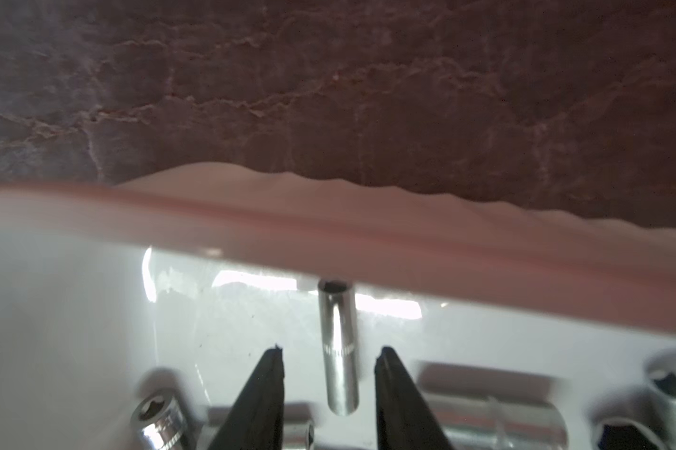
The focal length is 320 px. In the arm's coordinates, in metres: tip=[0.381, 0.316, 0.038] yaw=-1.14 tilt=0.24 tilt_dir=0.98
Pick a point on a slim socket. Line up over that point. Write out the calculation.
Slim socket: pixel (339, 351)
Where the gripper would land: (331, 337)
Gap right in the image ≈ 0.003 m
Gap up in the image ≈ -0.005 m
Image right, in the arm's axes = (cos(yaw), sin(yaw)) = (cos(-1.14), sin(-1.14)) = (0.418, -0.909)
Image up, in the arm's axes = (-sin(yaw), cos(yaw)) = (0.909, 0.418)
Move = gap right × image right + gap up × image up = 0.003 × (0.418, -0.909) + (-0.005) × (0.909, 0.418) = (-0.003, -0.005) m
New position = tip + move = (0.381, 0.316) + (-0.003, -0.005) = (0.378, 0.311) m
Length of the move = √((-0.003)² + (-0.005)²) = 0.006 m
Lined up before the move (within 0.02 m)? 0.006 < 0.02, so yes
